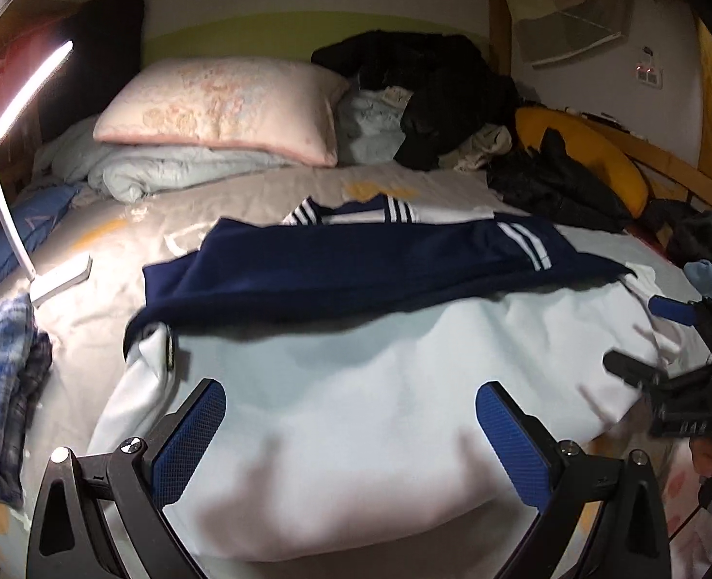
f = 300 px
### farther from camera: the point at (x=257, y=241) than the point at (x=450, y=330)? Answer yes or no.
Yes

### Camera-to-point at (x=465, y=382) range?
18.3 cm

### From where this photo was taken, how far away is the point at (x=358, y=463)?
14.5 cm

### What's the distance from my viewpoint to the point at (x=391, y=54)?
73.2 cm

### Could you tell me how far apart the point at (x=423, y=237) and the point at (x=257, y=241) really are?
19.7 cm

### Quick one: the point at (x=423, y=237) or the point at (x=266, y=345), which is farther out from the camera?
The point at (x=423, y=237)

